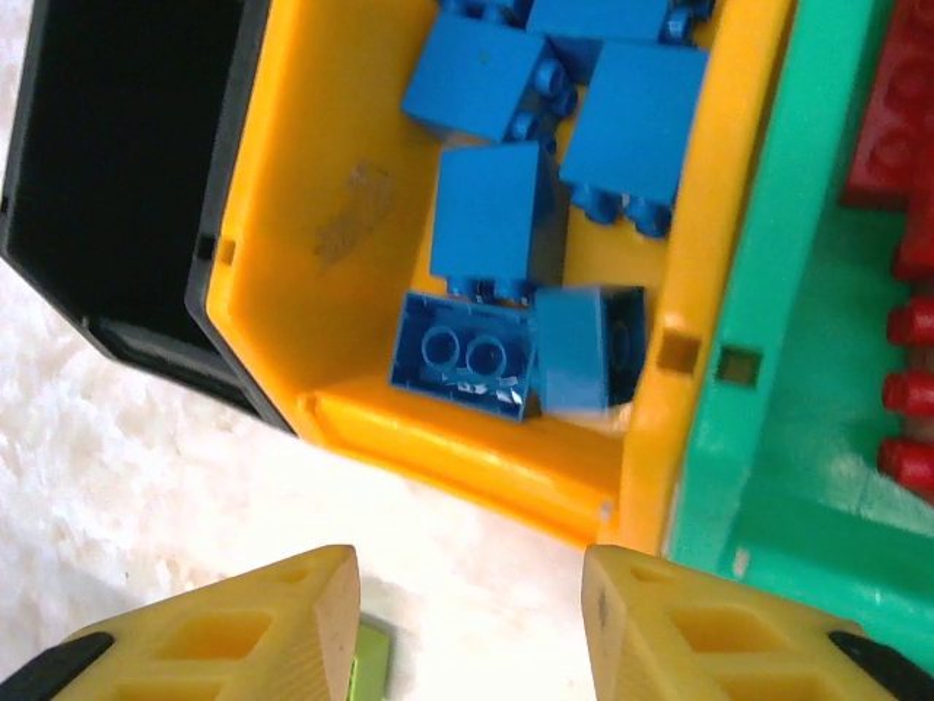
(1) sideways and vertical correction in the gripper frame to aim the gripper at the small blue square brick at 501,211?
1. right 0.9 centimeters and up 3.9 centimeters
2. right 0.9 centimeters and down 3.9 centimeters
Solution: 1. right 0.9 centimeters and up 3.9 centimeters
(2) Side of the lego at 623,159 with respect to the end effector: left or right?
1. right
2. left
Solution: 1. right
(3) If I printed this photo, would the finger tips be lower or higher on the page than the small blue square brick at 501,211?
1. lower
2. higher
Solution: 1. lower
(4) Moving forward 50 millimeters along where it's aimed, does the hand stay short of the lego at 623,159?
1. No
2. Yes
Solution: 2. Yes
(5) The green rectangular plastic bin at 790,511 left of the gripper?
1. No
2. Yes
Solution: 1. No
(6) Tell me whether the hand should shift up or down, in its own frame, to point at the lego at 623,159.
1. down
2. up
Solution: 2. up
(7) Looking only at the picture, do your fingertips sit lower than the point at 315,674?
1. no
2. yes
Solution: 1. no
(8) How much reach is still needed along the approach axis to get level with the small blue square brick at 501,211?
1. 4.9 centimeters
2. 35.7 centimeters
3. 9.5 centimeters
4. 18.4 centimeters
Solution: 3. 9.5 centimeters
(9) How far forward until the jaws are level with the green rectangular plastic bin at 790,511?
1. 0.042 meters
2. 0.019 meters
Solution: 1. 0.042 meters
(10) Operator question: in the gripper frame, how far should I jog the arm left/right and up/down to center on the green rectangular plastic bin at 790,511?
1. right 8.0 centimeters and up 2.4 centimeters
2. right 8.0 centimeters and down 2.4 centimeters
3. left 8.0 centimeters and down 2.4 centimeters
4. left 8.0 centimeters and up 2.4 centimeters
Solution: 2. right 8.0 centimeters and down 2.4 centimeters
